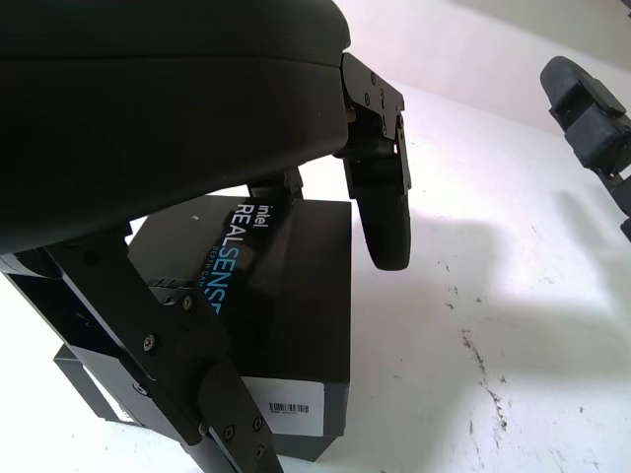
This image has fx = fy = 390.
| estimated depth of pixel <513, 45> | 51.5 cm |
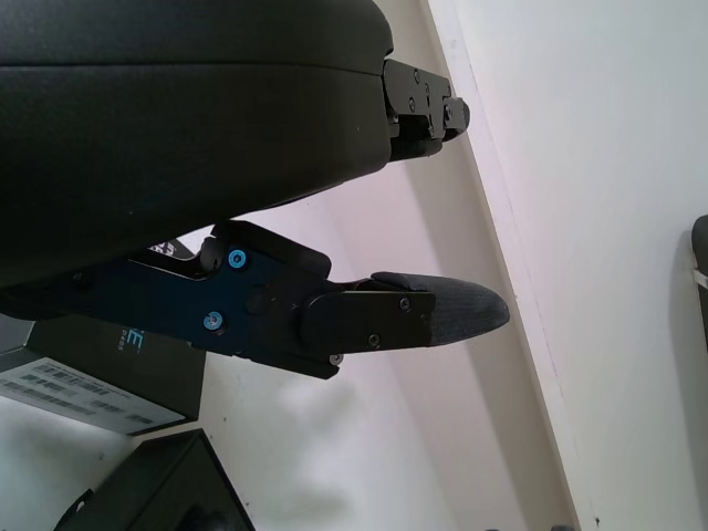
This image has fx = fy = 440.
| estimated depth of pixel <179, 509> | 16.5 cm |
